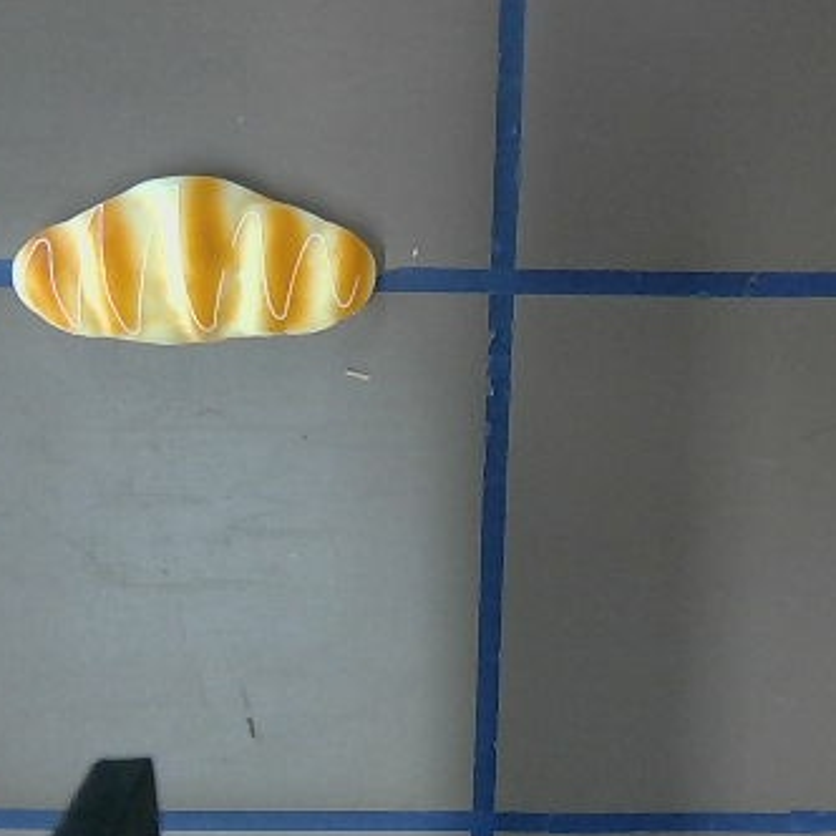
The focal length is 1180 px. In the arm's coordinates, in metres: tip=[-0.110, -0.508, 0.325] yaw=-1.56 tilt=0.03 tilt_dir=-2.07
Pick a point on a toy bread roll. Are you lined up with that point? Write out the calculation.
Toy bread roll: pixel (197, 263)
Spot straight below the gripper: (450, 409)
Offset right in the image ≈ -0.092 m
Offset up in the image ≈ 0.061 m
Image right, in the arm's axes = (cos(yaw), sin(yaw)) = (cos(-1.56), sin(-1.56)) = (0.011, -1.000)
Image up, in the arm's axes = (-sin(yaw), cos(yaw)) = (1.000, 0.011)
Move = offset right · image right + offset up · image up = -0.092 · (0.011, -1.000) + 0.061 · (1.000, 0.011) = (0.060, 0.093) m
Goal = tip + move = (-0.110, -0.508) + (0.060, 0.093) = (-0.050, -0.415) m
Length of the move = √(0.060² + 0.093²) = 0.111 m
Lined up (within 0.02 m)? 0.111 ≥ 0.02, so no
